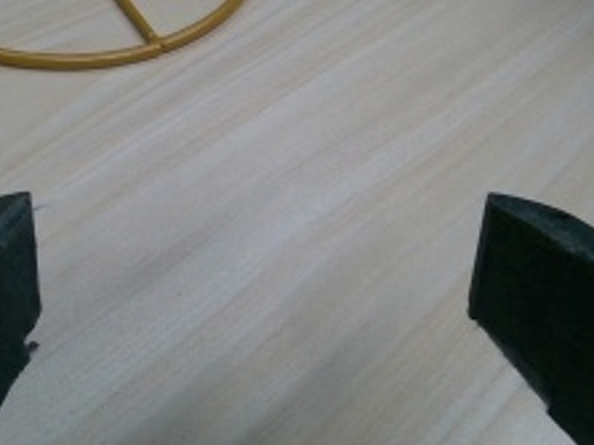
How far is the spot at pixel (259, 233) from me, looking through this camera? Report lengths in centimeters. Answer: 17.4cm
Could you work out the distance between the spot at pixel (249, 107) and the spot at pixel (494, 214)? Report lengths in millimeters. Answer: 122mm
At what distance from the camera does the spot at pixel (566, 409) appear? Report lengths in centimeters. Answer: 8.5cm
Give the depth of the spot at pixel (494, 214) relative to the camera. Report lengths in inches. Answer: 3.8in
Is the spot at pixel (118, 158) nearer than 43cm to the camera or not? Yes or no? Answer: yes
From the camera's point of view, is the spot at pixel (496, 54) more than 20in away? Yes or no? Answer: no
